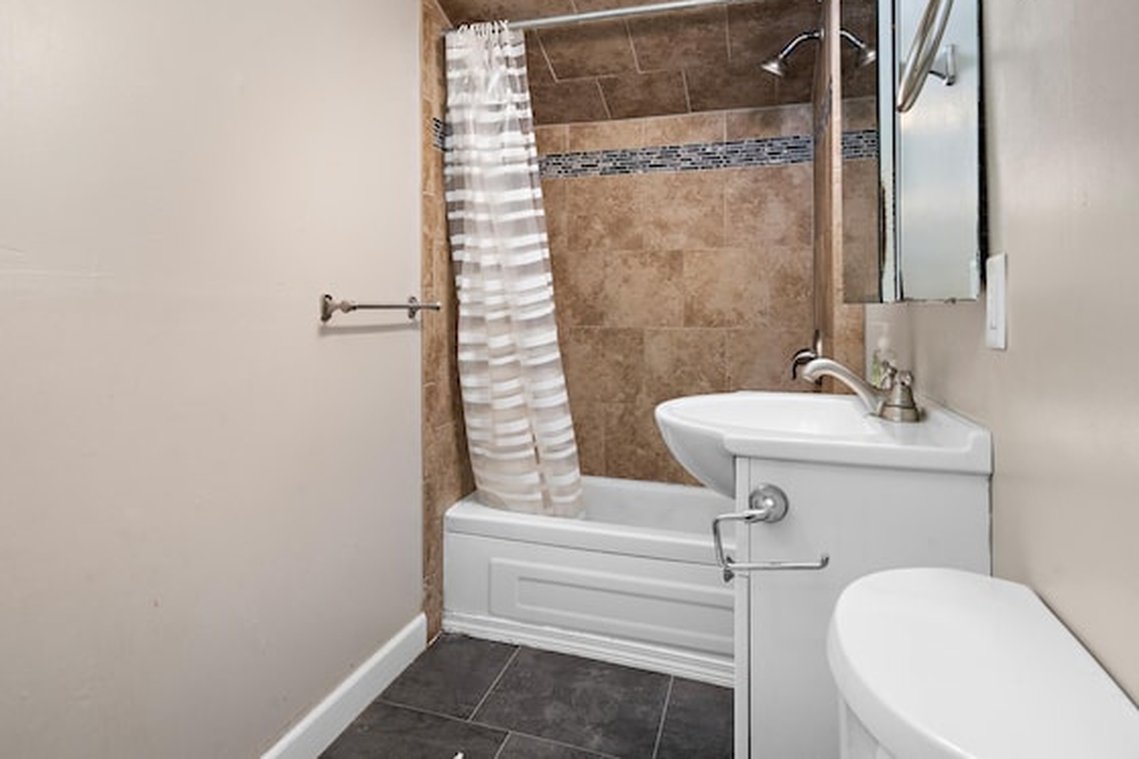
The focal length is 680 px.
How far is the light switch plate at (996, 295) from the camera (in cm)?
100.7
